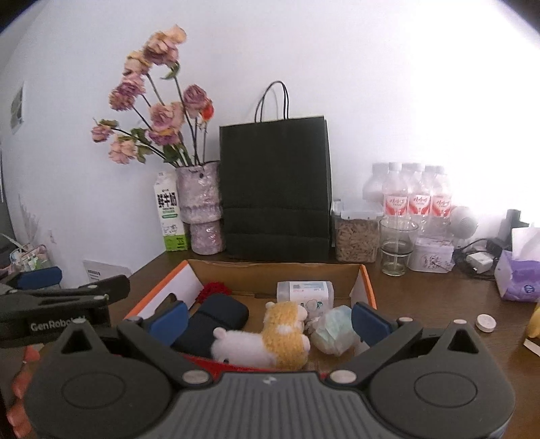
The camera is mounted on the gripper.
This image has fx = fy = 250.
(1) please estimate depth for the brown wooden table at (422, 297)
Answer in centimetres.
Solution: 40.2 centimetres.
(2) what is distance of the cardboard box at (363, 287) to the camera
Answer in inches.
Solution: Roughly 14.0 inches from the viewpoint.
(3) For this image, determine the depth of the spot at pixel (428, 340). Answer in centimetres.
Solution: It's 7.4 centimetres away.
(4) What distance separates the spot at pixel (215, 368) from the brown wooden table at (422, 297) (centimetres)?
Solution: Looks like 38.2 centimetres.
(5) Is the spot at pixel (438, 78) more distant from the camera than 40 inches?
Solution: Nope.
